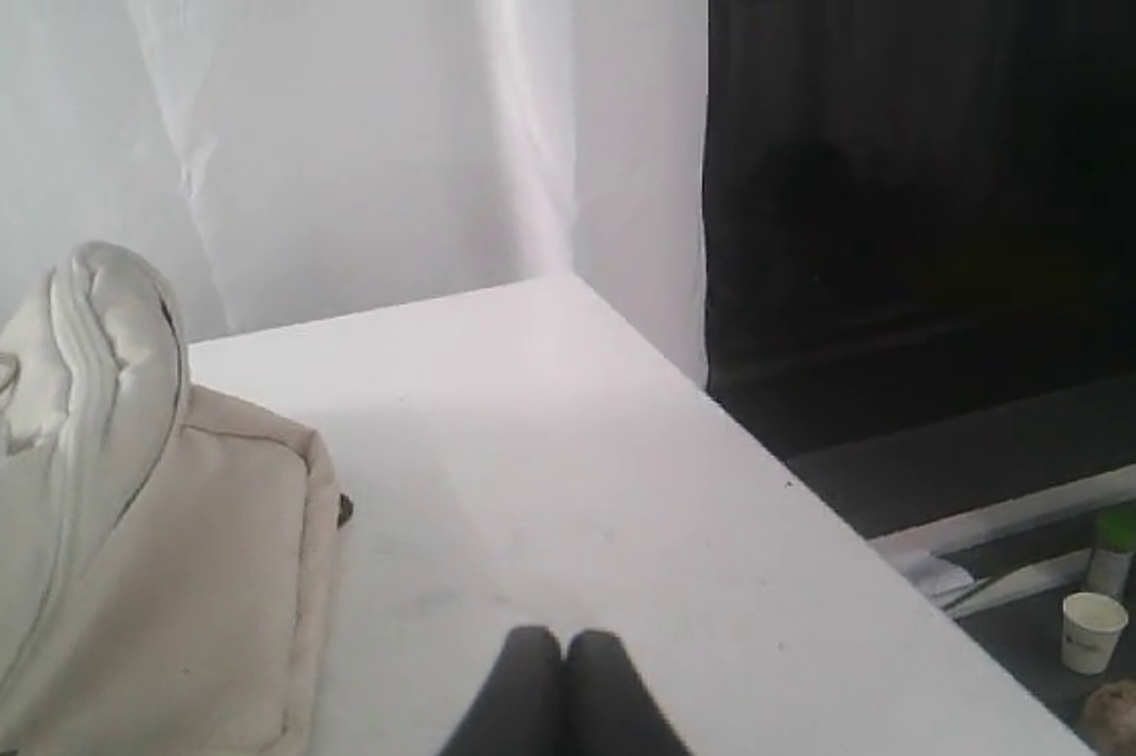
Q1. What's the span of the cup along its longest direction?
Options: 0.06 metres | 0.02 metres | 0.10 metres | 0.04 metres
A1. 0.10 metres

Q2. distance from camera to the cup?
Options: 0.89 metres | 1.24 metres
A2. 1.24 metres

